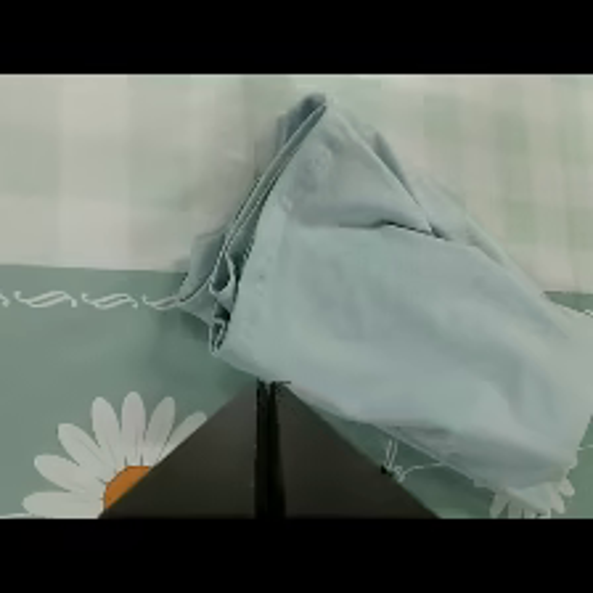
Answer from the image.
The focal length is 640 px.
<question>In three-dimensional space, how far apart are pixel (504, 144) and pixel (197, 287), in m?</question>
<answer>around 0.306 m</answer>
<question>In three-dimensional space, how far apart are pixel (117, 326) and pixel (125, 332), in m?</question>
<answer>around 0.005 m</answer>
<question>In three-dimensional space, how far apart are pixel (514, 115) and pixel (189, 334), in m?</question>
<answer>around 0.353 m</answer>
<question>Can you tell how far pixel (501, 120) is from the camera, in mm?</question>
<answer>around 534 mm</answer>
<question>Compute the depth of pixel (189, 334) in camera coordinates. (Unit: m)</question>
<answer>around 0.378 m</answer>
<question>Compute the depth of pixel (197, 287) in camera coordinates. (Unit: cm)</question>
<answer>around 38.5 cm</answer>
